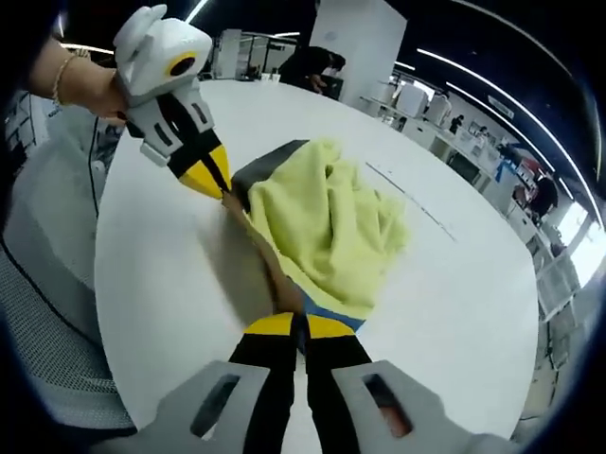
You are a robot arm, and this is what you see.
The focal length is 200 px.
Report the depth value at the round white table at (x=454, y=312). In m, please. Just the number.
0.210
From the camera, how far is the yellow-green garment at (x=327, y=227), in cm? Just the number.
21.1
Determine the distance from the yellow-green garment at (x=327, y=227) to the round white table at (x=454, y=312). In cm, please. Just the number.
23.7
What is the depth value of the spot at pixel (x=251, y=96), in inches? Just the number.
31.9
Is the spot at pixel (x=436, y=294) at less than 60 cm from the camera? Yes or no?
Yes.
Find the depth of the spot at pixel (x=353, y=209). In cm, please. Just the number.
22.2
